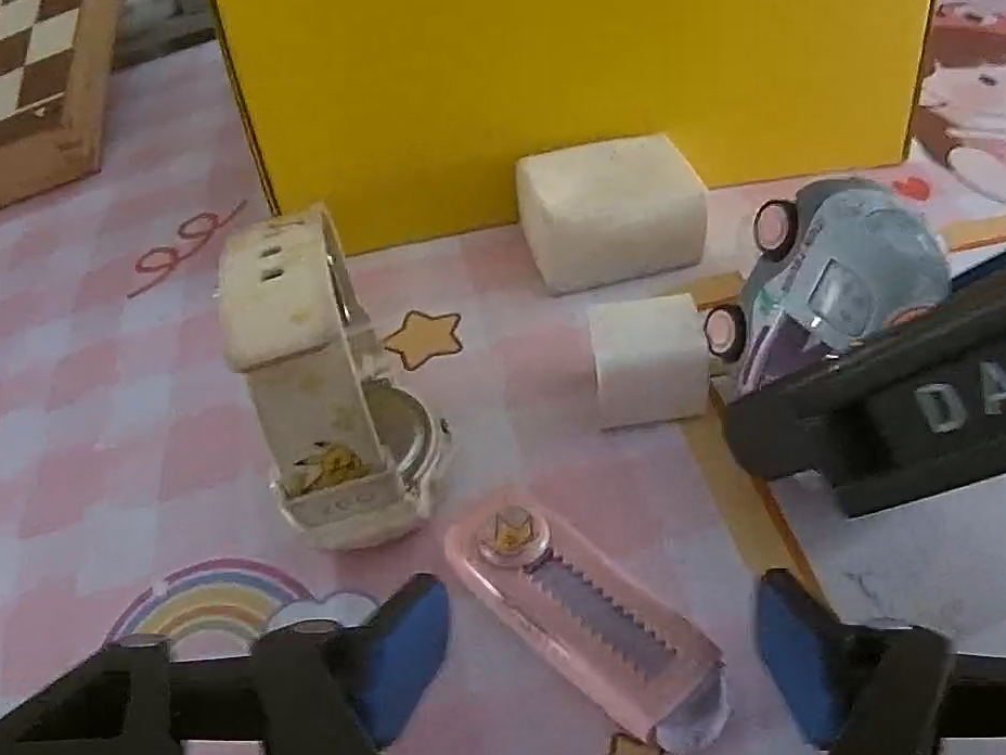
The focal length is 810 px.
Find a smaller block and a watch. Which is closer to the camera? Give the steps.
Smaller block: at (645, 359), depth ≈ 19.8 cm
Watch: at (329, 383), depth ≈ 14.0 cm
Depths: 14.0 < 19.8
Answer: watch
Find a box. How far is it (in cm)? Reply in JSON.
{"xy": [584, 24], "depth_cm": 23.0}
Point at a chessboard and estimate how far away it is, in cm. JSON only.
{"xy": [9, 24], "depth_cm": 31.4}
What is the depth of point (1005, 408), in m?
0.079
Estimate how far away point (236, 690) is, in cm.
8.3
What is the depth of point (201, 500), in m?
0.202
